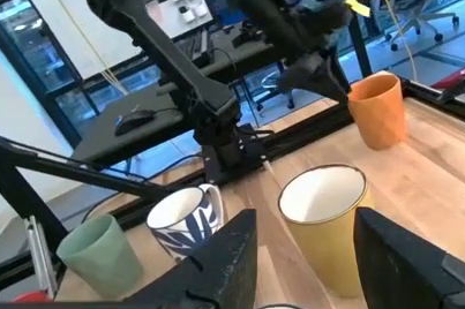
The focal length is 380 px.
(1) Which way in the image would the yellow-sided mug need to slide to cover the handle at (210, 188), left or right?
Solution: left
(2) Which side of the yellow-sided mug, left or right as the camera sees it, would you poke so that it slides closer to the handle?
Solution: right
